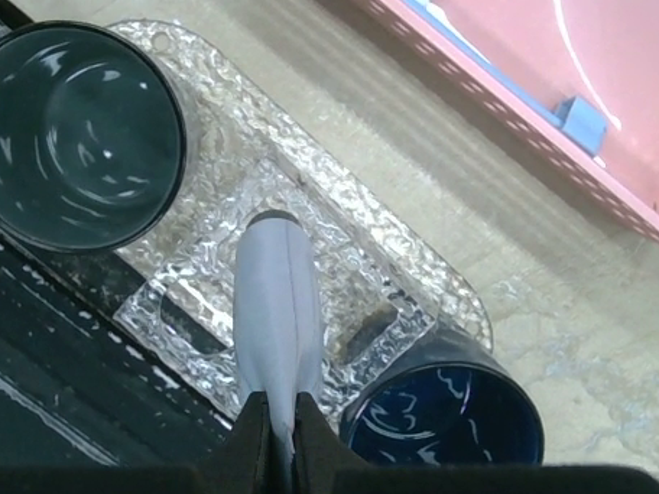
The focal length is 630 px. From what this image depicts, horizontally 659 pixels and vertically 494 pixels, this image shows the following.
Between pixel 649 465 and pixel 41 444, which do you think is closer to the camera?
pixel 41 444

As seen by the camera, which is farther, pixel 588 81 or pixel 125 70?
pixel 588 81

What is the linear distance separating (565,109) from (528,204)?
0.179 feet

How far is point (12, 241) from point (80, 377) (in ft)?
0.28

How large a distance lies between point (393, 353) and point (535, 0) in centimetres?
19.6

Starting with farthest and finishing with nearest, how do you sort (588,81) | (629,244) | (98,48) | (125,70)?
(629,244)
(588,81)
(125,70)
(98,48)

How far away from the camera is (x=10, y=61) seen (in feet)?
0.78

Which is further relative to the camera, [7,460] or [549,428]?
[549,428]

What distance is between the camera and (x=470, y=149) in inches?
13.46

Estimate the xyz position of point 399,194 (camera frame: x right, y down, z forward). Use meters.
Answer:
(0.037, -0.029, 0.344)

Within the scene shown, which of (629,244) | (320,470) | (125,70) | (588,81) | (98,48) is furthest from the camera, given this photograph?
(629,244)

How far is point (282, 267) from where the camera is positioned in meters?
0.20

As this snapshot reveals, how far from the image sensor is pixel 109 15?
0.31 m

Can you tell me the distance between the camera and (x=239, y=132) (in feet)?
1.08

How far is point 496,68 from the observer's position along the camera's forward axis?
0.33m

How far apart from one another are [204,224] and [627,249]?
243 millimetres

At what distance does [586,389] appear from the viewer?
1.241 feet

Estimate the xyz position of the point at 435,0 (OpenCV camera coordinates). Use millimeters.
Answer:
(53, -125, 321)

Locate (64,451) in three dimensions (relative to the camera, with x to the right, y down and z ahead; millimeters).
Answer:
(-154, 118, 353)

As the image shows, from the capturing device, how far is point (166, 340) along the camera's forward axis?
0.27 m

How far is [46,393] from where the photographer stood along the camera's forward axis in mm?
347

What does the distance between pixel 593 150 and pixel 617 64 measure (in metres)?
0.05

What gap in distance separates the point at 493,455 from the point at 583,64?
0.21 meters
